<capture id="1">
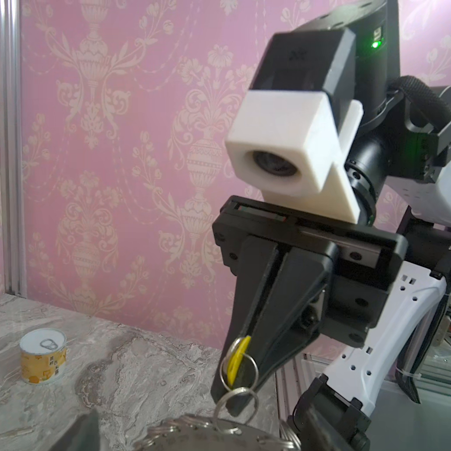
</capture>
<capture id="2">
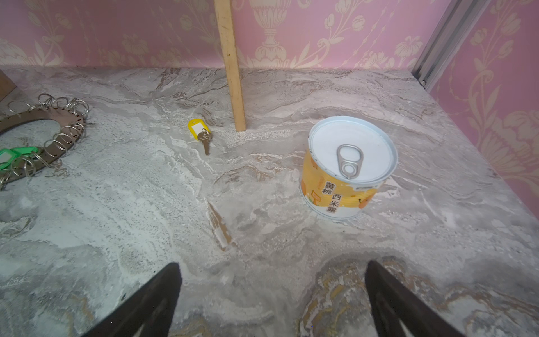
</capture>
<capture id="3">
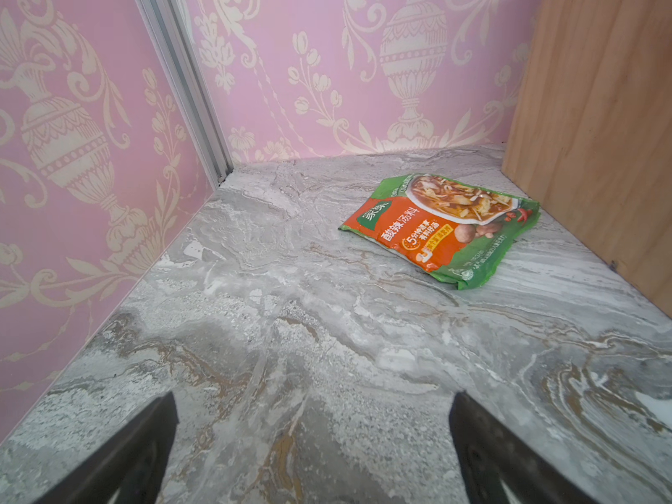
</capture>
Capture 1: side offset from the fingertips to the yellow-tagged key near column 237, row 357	1.9 cm right.
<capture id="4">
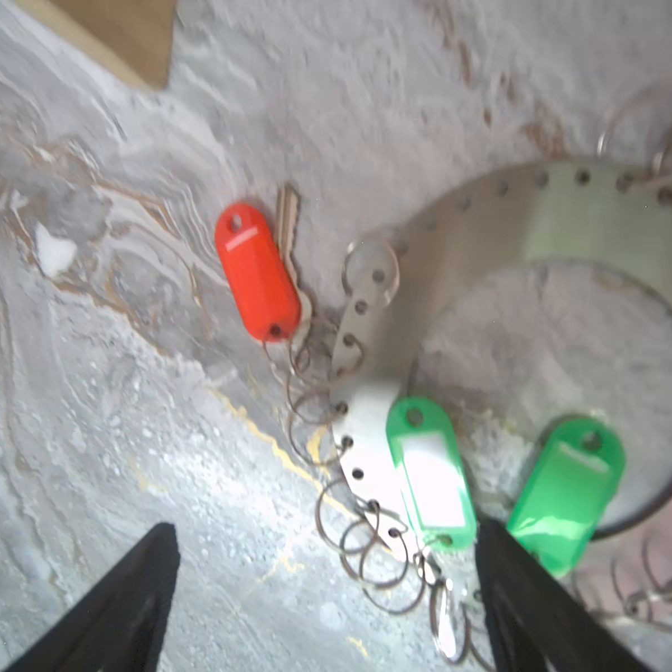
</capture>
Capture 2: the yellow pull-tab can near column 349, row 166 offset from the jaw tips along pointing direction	7.5 cm.
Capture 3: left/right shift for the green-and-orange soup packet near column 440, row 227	11.6 cm right.
